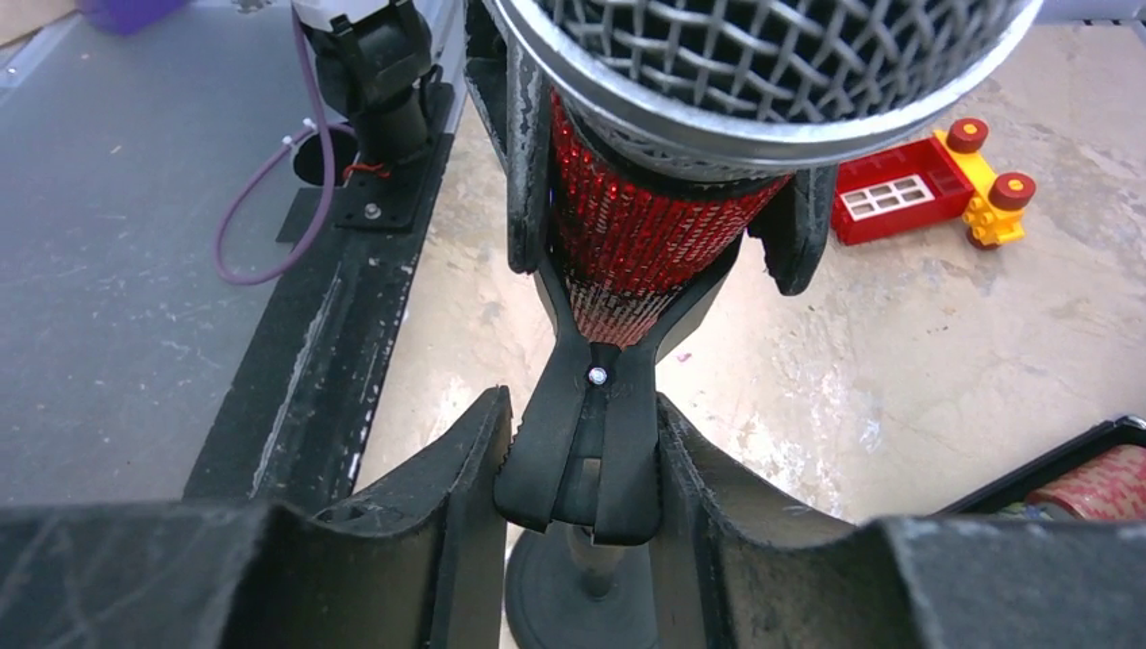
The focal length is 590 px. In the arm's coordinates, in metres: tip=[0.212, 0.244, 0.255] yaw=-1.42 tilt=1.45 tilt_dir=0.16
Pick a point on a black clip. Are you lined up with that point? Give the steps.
Black clip: at (591, 440)
Spot straight below the gripper: (576, 436)
Gap right in the picture ≈ 0.005 m
Gap up in the picture ≈ -0.015 m
Picture right, in the arm's axes = (cos(yaw), sin(yaw)) = (cos(-1.42), sin(-1.42)) = (0.150, -0.989)
Picture up, in the arm's axes = (-sin(yaw), cos(yaw)) = (0.989, 0.150)
Move = gap right · picture right + gap up · picture up = 0.005 · (0.150, -0.989) + (-0.015) · (0.989, 0.150) = (-0.014, -0.007) m
Target = tip + move = (0.212, 0.244) + (-0.014, -0.007) = (0.198, 0.237) m
Length of the move = √((-0.014)² + (-0.007)²) = 0.016 m
Lined up (within 0.02 m)? 0.016 < 0.02, so yes
